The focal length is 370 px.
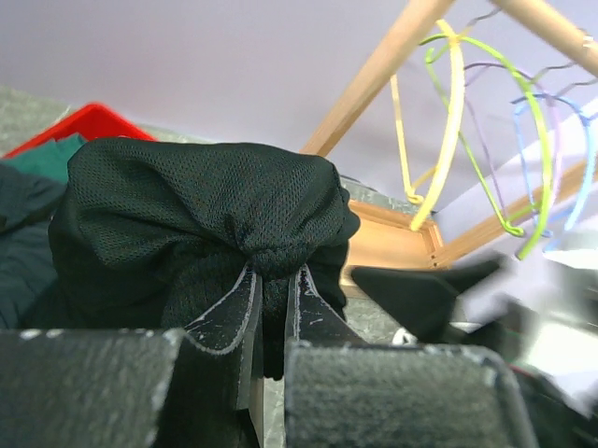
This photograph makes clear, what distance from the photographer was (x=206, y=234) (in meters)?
0.13

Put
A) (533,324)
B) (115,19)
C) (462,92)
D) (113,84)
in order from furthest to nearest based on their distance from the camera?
(113,84), (115,19), (462,92), (533,324)

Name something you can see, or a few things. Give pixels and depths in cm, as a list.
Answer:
- shorts (206, 196): 12.9 cm

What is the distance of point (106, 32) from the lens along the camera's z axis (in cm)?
61.5

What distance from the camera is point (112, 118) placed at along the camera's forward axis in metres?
0.66

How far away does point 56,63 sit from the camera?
2.143 feet

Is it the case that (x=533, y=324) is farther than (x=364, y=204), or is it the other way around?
(x=364, y=204)

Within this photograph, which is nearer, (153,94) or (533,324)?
(533,324)

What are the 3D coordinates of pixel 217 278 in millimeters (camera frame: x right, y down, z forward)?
(-30, 20, 137)

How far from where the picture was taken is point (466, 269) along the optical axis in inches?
10.36

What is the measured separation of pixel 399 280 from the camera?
0.29m

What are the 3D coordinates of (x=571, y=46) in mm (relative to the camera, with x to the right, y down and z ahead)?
(336, -222, 445)

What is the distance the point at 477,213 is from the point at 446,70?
0.46 m

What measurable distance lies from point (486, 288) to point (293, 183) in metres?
0.19

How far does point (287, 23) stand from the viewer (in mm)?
636

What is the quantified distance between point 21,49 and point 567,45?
832 millimetres

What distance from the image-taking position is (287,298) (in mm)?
103

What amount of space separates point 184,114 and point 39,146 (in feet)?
1.01
